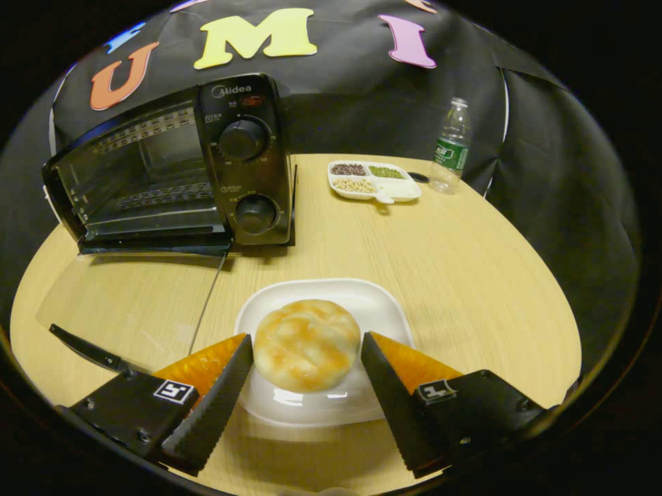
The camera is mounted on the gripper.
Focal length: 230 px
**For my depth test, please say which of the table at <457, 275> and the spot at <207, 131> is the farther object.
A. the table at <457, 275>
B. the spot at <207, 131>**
A. the table at <457, 275>

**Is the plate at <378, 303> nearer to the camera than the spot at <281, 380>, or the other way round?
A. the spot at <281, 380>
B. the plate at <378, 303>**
A. the spot at <281, 380>

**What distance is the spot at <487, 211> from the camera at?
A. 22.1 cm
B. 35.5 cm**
B. 35.5 cm

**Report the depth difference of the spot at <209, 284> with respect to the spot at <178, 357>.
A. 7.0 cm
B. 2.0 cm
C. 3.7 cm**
A. 7.0 cm

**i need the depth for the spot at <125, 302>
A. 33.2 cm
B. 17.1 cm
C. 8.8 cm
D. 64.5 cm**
B. 17.1 cm

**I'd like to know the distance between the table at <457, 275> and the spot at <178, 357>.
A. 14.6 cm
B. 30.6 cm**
B. 30.6 cm

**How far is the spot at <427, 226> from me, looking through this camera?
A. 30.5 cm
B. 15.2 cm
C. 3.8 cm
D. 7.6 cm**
A. 30.5 cm

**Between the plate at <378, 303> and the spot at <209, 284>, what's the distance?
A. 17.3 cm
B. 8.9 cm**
A. 17.3 cm

